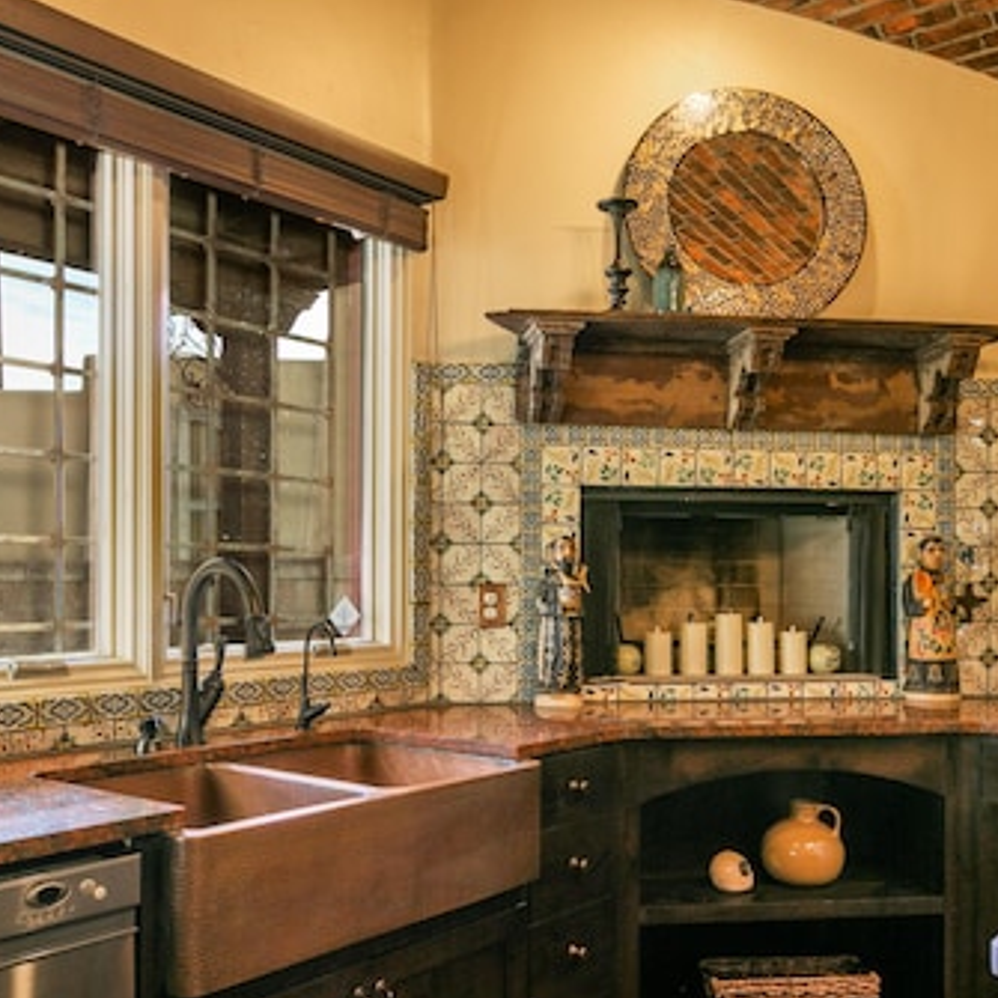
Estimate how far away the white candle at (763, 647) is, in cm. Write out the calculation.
Edge pixels: (761, 617), (761, 678)
Real span ≈ 17.9 cm
Apparent span = 678 − 617 = 61 px
Focal length ≈ 1150 px
Distance = focal length × real span / apparent span = 1150 × 17.9 / 61 = 337.5 cm
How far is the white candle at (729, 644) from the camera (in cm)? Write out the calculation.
Edge pixels: (729, 612), (729, 677)
Real span ≈ 19.3 cm
Apparent span = 677 − 612 = 65 px
Distance = focal length × real span / apparent span = 1150 × 19.3 / 65 = 341.5 cm
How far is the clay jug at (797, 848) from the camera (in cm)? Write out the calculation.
Edge pixels: (803, 799), (803, 887)
Real span ≈ 23.2 cm
Apparent span = 887 − 799 = 88 px
Distance = focal length × real span / apparent span = 1150 × 23.2 / 88 = 303.2 cm
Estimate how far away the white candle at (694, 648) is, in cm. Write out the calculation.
Edge pixels: (695, 619), (694, 678)
Real span ≈ 17.3 cm
Apparent span = √((695 − 694)² + (678 − 619)²) = 59 px
Distance = focal length × real span / apparent span = 1150 × 17.3 / 59 = 337.2 cm
